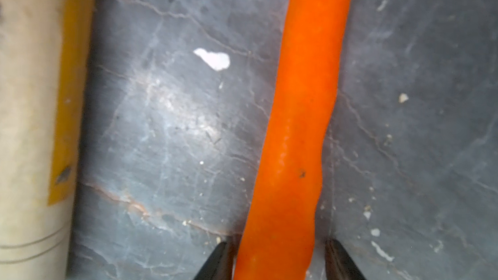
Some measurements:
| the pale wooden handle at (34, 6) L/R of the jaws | Left. |
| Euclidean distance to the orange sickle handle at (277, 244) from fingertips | 2.7 cm. |
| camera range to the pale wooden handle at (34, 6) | 5.3 cm. |
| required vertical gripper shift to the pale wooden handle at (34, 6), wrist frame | Up by 8.8 cm. |
